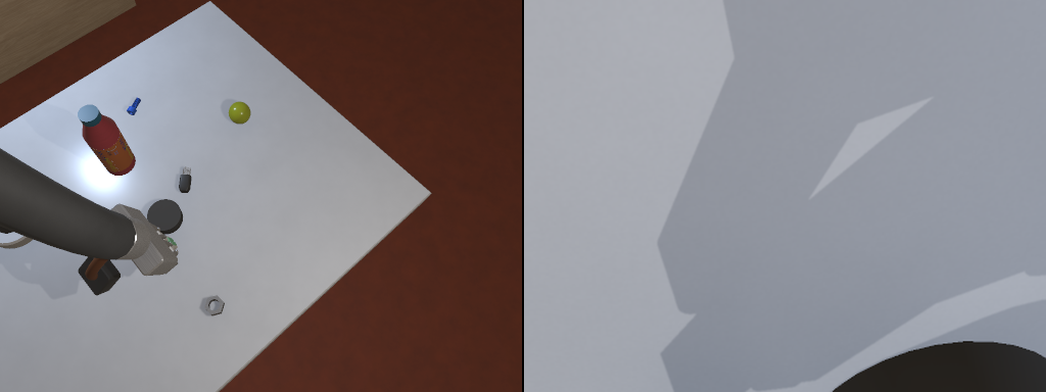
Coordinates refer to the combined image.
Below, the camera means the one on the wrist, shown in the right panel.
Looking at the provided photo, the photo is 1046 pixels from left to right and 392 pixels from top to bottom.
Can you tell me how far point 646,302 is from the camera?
0.099 metres

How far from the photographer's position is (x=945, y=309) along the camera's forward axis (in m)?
0.109

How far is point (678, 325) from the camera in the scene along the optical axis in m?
0.103

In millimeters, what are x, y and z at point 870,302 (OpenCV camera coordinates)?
(13, 17, 106)

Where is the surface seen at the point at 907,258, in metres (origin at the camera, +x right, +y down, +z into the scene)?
(0.018, 0.009, 0.101)

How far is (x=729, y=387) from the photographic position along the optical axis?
0.113 meters

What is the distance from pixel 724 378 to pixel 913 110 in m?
0.055

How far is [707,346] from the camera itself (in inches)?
4.18

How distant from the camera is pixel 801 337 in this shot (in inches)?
4.26

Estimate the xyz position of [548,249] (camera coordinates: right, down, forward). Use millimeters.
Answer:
(-33, 7, 91)

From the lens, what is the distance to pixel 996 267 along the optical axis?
10.5 cm

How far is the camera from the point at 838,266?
100 mm

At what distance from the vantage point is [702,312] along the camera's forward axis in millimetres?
102
